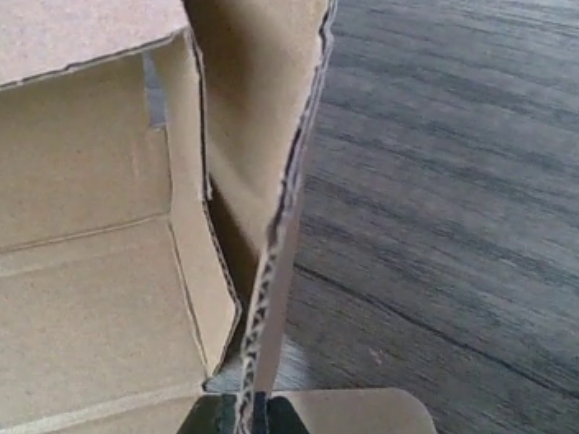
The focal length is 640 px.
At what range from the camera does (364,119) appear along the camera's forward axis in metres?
0.172

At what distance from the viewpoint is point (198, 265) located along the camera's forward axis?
0.486 ft

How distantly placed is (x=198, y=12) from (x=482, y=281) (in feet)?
0.279

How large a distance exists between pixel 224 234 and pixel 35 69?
0.063 metres

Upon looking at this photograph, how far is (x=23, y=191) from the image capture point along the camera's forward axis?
0.462 feet

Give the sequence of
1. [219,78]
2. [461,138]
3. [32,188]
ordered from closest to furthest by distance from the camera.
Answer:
[219,78] < [32,188] < [461,138]

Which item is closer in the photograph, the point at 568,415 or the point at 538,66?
the point at 568,415

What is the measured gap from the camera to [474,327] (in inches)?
5.65

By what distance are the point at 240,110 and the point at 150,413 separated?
0.245ft

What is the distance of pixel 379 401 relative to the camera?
0.464 feet

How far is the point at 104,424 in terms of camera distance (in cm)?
14.4

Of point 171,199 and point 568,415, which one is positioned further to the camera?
point 171,199

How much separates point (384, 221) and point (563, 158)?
0.043m

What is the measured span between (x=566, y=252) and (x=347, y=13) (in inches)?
3.53

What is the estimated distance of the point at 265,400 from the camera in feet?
0.295

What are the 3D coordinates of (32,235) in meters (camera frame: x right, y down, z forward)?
(-0.062, 0.005, 0.150)

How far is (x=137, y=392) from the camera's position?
14.7 cm

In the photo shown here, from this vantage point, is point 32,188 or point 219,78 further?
point 32,188

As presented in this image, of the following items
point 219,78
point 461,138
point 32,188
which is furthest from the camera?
point 461,138

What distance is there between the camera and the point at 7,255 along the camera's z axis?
151 millimetres

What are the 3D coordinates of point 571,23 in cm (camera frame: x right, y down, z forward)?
(7.0, -4.9, 16.6)

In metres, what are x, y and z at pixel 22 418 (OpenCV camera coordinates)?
(-0.061, 0.046, 0.142)

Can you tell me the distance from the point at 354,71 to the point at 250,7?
0.268 feet
